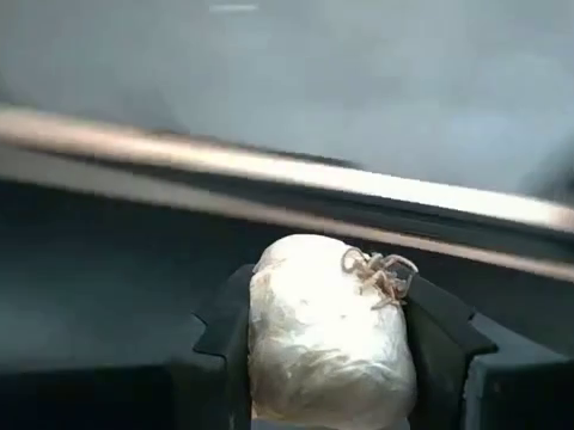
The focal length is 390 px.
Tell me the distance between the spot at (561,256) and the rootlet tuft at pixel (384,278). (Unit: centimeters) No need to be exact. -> about 22 centimeters
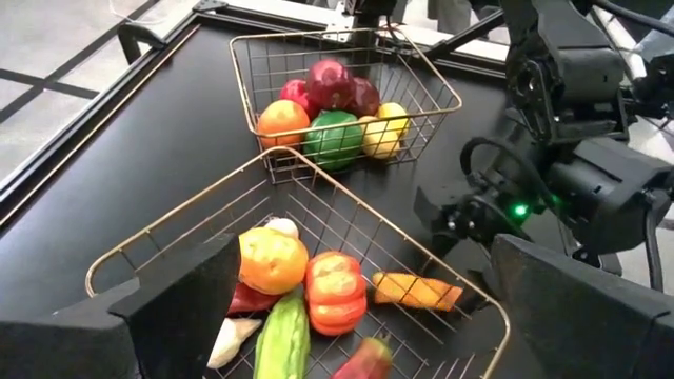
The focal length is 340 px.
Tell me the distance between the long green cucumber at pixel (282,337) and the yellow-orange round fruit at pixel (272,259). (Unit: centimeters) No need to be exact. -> about 7 centimeters
